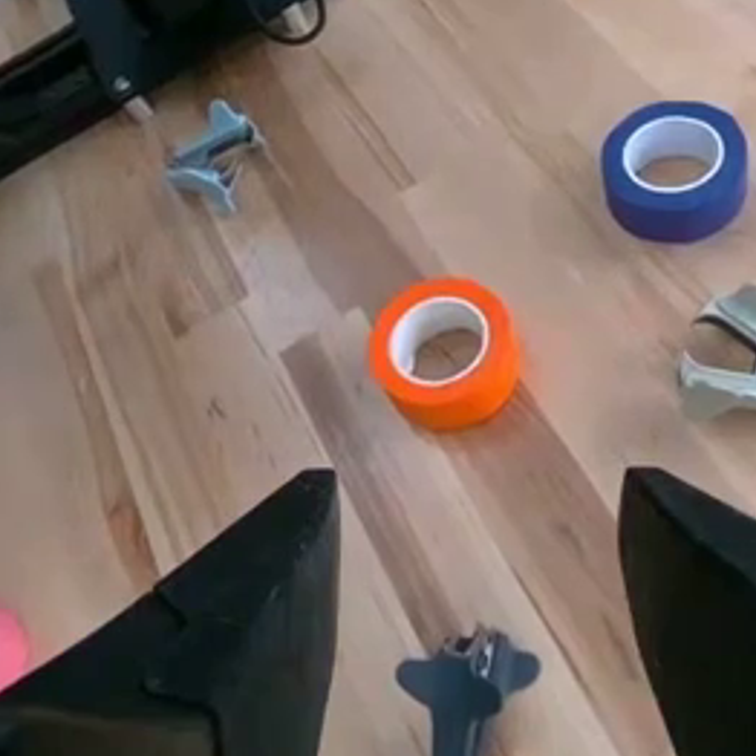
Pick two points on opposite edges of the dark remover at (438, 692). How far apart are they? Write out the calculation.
Real size: about 3.8 cm
Edge pixels: (396, 667), (490, 724)
Apparent size = sqrt((490 - 396)^2 + (724 - 667)^2) = 110 px
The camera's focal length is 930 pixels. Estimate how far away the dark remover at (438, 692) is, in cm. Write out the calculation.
Depth = focal length * real size / apparent size = 930 * 3.8 / 110 = 32.1 cm
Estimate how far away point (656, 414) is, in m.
0.377
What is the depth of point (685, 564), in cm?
8.6
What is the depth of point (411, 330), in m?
0.409
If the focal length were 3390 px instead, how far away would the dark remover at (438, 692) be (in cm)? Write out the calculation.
Depth = focal length * real size / apparent size = 3390 * 3.8 / 110 = 117.1 cm
